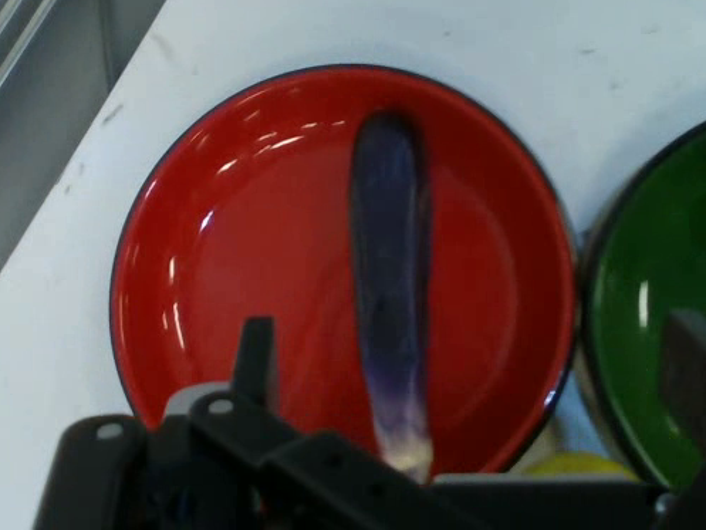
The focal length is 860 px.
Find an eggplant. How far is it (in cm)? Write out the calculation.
Pixel: (391, 247)
Edge pixels: (355, 298), (425, 297)
Span in the image = sqrt((425 - 355)**2 + (298 - 297)**2) = 70 px
True span ~ 3.5 cm
Distance from the camera = focal length * true span / span in the image = 860 * 3.5 / 70 = 43.0 cm
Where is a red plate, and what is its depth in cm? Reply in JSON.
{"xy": [233, 247], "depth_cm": 49.1}
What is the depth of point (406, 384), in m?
0.411
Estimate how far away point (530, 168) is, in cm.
43.2
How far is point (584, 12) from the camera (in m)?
0.483
